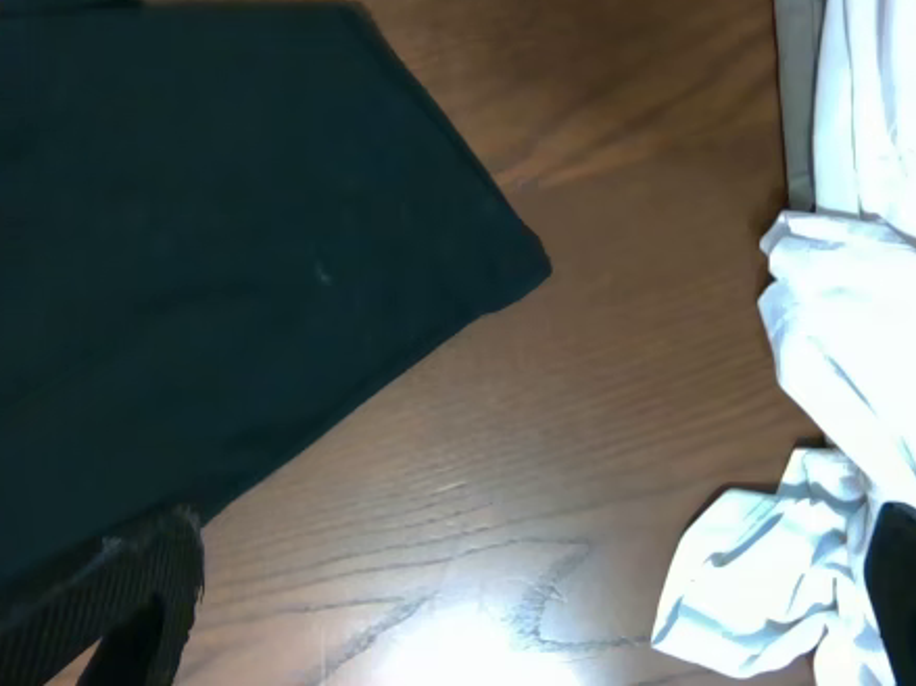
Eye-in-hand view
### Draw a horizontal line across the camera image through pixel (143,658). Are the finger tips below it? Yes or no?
No.

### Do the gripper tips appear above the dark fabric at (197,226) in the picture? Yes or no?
No.

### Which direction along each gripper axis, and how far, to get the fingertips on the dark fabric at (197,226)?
Left: 17.6 cm, down: 3.6 cm, forward: 26.4 cm.

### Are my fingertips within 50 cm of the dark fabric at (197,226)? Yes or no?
Yes.

